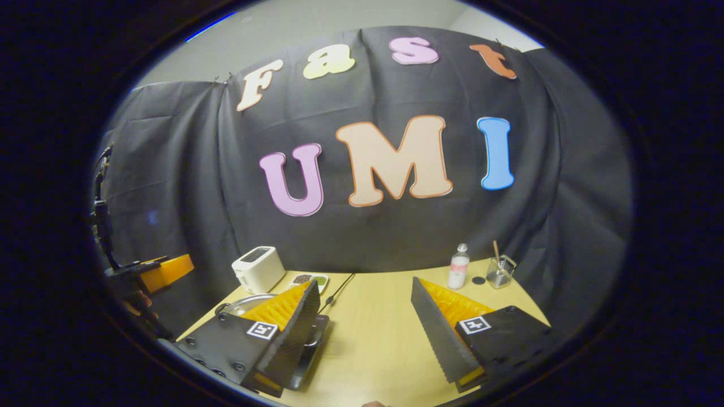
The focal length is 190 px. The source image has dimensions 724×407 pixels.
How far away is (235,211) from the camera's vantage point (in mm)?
638

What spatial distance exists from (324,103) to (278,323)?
708 millimetres

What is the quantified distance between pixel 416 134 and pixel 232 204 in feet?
2.565

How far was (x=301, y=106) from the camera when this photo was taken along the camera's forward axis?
0.555m

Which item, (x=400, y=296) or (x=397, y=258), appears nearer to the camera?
(x=400, y=296)

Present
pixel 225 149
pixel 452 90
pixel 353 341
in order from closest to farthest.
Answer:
pixel 353 341
pixel 452 90
pixel 225 149

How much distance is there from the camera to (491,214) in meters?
0.590

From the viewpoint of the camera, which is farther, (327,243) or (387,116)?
(327,243)

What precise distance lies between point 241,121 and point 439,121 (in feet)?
2.472

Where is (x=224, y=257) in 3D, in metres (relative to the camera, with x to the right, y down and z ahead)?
(-0.676, 0.276, 0.675)

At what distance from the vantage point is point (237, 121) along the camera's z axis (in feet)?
1.747

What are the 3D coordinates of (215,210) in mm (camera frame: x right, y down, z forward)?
(-661, 14, 621)

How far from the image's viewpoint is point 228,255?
2.225 ft

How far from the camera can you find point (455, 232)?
631mm

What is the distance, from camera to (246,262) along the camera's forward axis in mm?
580

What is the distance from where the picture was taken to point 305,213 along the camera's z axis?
26.11 inches

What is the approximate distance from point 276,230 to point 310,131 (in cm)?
45.9

